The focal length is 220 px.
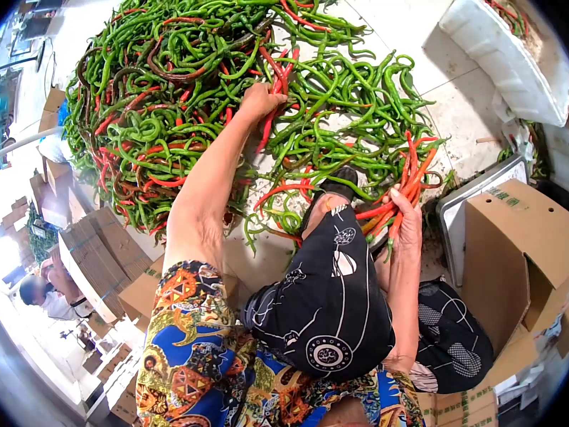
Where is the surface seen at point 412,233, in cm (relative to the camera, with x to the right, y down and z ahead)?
(22.0, 3.3, 32.7)

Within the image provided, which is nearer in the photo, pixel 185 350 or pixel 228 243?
pixel 185 350

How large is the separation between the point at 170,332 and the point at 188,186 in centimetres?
20.2

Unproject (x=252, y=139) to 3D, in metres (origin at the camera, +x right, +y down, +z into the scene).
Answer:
(-0.085, -0.203, 0.567)

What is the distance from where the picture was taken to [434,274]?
562 mm

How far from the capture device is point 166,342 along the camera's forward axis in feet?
0.496

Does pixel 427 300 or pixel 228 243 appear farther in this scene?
pixel 228 243

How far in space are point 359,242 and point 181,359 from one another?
24.5 centimetres

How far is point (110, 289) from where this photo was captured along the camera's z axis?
2.226ft

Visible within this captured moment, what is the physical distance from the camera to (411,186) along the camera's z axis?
34.9 cm

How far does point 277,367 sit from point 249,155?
51.4cm

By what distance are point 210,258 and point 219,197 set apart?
0.105m

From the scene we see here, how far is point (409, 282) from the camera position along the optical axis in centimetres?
32.6

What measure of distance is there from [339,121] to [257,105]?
221 millimetres

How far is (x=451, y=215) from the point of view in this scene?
1.320 ft

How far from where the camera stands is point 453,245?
1.387 feet

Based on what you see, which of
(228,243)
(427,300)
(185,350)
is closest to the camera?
(185,350)

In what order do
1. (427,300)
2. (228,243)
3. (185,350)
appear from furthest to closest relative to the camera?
1. (228,243)
2. (427,300)
3. (185,350)

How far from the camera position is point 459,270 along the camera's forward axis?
0.439 meters

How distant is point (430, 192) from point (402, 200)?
9.38 inches

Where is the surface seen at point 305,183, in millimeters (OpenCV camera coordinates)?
(55, -78, 565)

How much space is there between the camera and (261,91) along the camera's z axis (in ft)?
1.237
